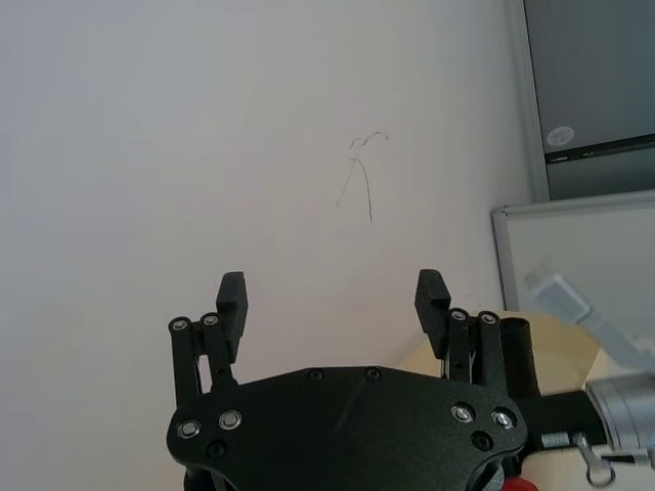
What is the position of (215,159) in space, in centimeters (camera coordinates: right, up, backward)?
(-13.9, 11.3, -49.9)

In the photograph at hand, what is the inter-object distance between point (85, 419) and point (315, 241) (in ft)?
1.17

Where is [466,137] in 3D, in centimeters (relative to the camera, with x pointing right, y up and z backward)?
(31.3, 25.5, -91.1)

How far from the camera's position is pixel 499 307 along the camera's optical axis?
1.02 m

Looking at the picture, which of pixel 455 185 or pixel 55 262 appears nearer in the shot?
pixel 55 262

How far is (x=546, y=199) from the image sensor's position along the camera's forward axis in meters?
1.14

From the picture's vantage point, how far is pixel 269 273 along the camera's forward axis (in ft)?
1.81

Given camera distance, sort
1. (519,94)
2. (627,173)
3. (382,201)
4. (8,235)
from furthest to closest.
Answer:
(519,94) > (627,173) > (382,201) > (8,235)

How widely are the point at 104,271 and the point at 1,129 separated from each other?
6.12 inches

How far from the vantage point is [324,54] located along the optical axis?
2.048 feet

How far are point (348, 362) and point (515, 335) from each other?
0.26 m

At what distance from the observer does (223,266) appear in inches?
19.92

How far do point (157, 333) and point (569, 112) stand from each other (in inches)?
43.42

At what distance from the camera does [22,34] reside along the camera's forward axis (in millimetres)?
368

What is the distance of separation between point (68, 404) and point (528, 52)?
1.24m

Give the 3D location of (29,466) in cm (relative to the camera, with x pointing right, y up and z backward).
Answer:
(-27.9, -20.2, -37.4)

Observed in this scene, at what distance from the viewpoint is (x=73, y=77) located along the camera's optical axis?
0.40 meters

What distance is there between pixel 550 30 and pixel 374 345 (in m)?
0.93

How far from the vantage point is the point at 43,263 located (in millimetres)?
380

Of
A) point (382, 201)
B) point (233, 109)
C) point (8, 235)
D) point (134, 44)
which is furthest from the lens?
point (382, 201)

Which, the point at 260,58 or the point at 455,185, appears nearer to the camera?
the point at 260,58

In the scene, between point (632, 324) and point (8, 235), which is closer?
point (8, 235)

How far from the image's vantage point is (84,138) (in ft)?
1.32
